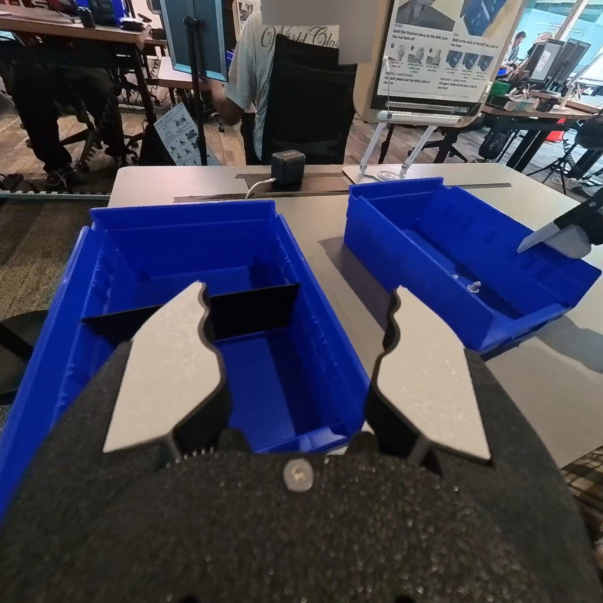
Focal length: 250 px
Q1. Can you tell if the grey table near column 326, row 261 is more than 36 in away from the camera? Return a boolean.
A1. false

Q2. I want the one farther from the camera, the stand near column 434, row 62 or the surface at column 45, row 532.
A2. stand near column 434, row 62

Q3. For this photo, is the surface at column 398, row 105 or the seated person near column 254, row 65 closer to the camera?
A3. surface at column 398, row 105

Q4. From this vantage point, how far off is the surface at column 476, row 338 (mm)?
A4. 273

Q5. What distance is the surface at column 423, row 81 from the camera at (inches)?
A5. 20

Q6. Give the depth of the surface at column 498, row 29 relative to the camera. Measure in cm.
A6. 51

